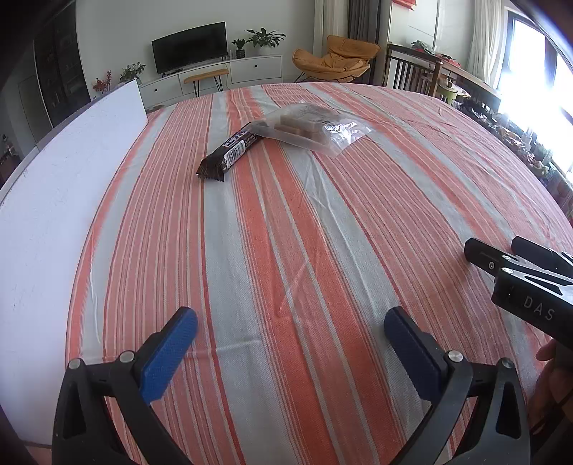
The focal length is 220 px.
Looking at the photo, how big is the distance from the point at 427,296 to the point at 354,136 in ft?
0.608

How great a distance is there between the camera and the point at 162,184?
18.1 centimetres

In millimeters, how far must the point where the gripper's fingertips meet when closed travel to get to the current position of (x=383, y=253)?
68

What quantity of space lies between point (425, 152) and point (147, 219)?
1.019 feet

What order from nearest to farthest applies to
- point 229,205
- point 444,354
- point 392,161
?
point 444,354 → point 229,205 → point 392,161

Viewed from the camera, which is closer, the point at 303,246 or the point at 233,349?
the point at 233,349

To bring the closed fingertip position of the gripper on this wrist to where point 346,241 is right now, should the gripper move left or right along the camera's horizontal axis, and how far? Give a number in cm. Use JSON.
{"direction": "right", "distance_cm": 3.7}

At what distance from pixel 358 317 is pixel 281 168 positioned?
140 mm

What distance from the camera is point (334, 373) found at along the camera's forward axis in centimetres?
9.2

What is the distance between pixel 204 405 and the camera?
8.1 centimetres

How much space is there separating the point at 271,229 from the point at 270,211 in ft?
0.057

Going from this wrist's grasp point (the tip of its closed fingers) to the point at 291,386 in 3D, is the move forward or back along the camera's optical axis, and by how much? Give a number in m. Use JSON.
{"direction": "back", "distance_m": 0.041}

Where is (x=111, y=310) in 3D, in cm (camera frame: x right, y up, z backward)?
(-12.0, -4.3, -10.7)

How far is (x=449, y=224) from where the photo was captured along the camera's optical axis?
5.87 inches

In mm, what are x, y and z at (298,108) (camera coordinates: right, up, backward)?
(10, 154, -213)

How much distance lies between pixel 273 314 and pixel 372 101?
0.420 meters

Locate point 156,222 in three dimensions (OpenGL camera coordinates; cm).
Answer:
(-10.7, 1.9, -15.2)

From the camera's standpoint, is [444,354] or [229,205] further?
[229,205]

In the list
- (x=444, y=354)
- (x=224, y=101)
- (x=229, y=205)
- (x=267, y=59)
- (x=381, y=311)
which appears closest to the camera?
(x=444, y=354)

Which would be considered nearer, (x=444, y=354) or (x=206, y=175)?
(x=444, y=354)

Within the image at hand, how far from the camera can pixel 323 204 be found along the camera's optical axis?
16.0cm

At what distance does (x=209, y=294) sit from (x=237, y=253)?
3.1 centimetres

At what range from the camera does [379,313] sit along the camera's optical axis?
111 millimetres

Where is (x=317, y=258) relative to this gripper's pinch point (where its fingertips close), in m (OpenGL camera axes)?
(0.017, 0.027, -0.002)

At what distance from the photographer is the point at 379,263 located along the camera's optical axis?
0.130 metres

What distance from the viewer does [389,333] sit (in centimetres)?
9.8

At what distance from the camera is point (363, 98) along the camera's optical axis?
34.0 cm
